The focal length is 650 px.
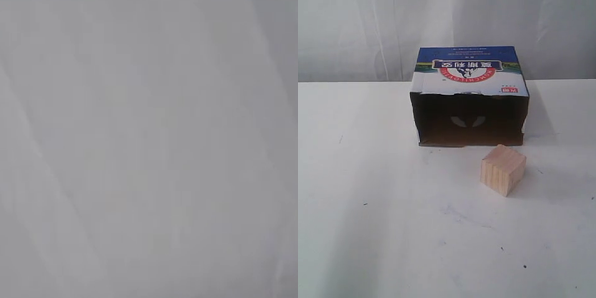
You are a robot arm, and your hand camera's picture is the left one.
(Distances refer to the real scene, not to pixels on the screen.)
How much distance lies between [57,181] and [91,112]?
0.08 metres

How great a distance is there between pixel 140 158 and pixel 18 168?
0.394ft

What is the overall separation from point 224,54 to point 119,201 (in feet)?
0.58

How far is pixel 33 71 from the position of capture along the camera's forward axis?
611 mm

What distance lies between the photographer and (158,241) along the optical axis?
65.1 centimetres

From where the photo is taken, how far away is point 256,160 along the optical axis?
619 millimetres

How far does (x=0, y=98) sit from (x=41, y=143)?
0.06 meters

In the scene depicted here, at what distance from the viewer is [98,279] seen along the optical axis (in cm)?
66.8

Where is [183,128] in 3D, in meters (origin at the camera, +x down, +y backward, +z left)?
(-0.019, -0.616, -0.033)

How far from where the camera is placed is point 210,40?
591 millimetres

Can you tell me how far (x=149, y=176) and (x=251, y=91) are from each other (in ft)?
0.42

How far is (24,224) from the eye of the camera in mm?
656

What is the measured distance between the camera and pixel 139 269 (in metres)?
0.66

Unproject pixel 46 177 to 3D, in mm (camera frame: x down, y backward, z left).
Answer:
(28, -640, 100)

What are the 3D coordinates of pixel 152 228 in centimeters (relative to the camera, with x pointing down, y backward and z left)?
(8.0, -64.7, -0.3)

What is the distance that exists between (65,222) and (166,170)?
4.60 inches

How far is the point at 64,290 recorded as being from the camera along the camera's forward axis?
0.68 meters

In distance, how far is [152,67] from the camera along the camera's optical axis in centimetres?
60.1
